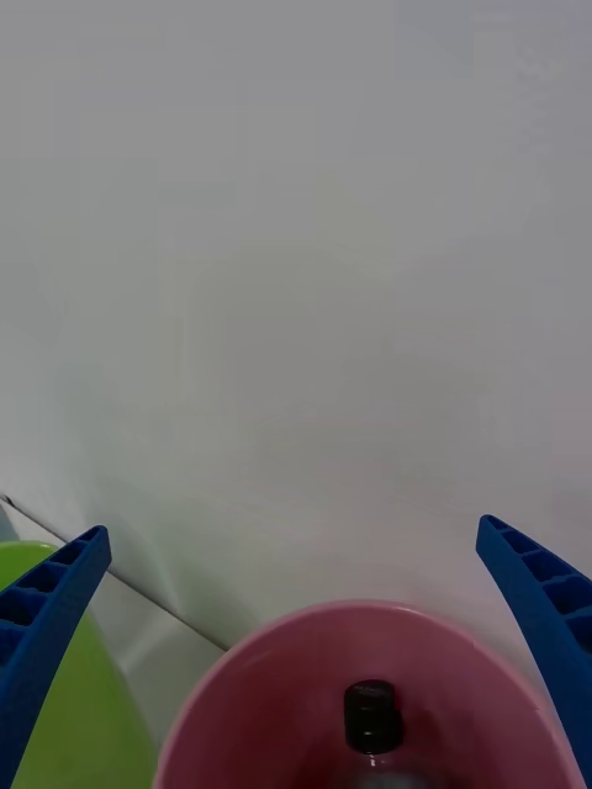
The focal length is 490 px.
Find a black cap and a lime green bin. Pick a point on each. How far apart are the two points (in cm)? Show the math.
Black cap: pixel (370, 716), depth: about 25.0 cm
Lime green bin: pixel (89, 724), depth: about 30.4 cm
Difference across the image: about 17.4 cm
Depth difference = 30.4 - 25.0 = 5.4 cm
Total distance = sqrt(difference across the image^2 + depth difference^2) = sqrt(17.4^2 + 5.4^2) = 18.2 cm
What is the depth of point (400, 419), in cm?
23.9
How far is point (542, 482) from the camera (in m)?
0.21
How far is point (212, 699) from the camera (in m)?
0.24
